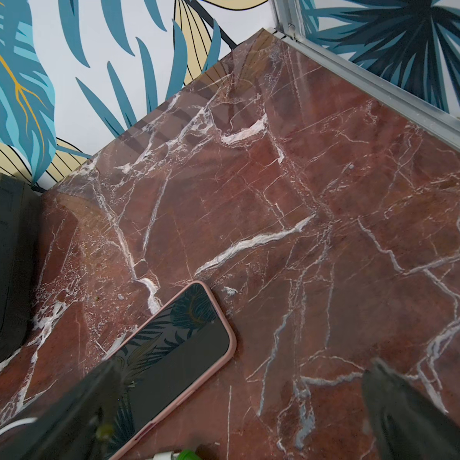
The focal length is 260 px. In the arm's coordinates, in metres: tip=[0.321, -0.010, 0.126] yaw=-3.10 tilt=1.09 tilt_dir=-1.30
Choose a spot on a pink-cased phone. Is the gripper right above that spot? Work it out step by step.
Pink-cased phone: pixel (227, 357)
Spot straight below the gripper: (305, 391)
Gap right in the image ≈ -0.056 m
Gap up in the image ≈ 0.021 m
Image right, in the arm's axes = (cos(yaw), sin(yaw)) = (cos(-3.10), sin(-3.10)) = (-0.999, -0.042)
Image up, in the arm's axes = (-sin(yaw), cos(yaw)) = (0.042, -0.999)
Move = gap right × image right + gap up × image up = -0.056 × (-0.999, -0.042) + 0.021 × (0.042, -0.999) = (0.057, -0.019) m
Goal = tip + move = (0.321, -0.010) + (0.057, -0.019) = (0.378, -0.029) m
Length of the move = √(0.057² + (-0.019)²) = 0.060 m
Lined up (within 0.02 m)? 0.060 ≥ 0.02, so no
